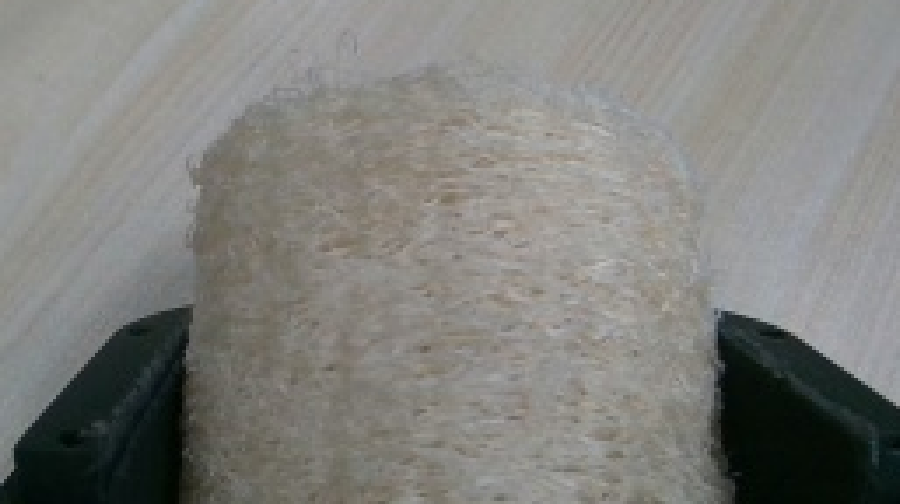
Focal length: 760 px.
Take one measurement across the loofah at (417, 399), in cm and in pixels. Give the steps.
True size ≈ 4.7 cm
Opposite edges: (187, 399), (712, 399)
Size in pixels = 712 - 187 = 525 px
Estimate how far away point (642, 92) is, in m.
0.148
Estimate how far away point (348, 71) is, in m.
0.145
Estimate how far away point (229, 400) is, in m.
0.063
